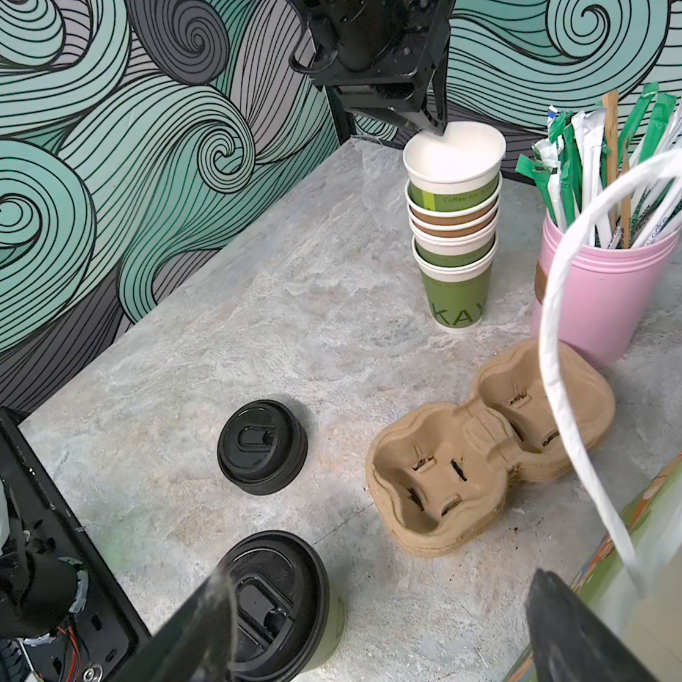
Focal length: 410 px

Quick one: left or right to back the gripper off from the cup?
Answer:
left
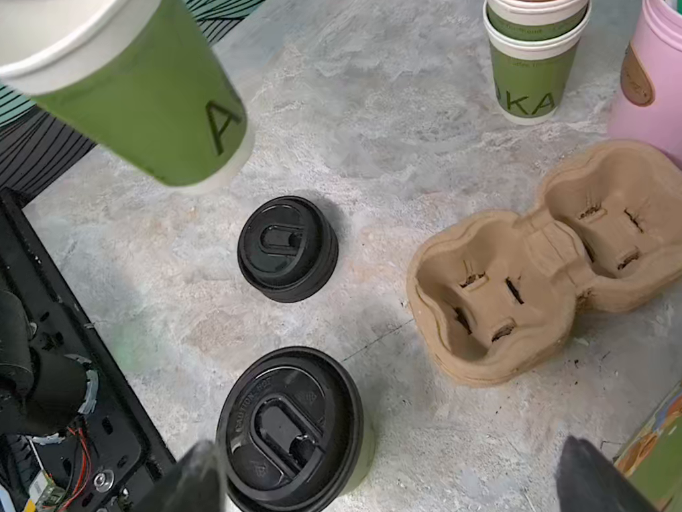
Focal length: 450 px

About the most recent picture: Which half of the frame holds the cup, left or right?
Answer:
left
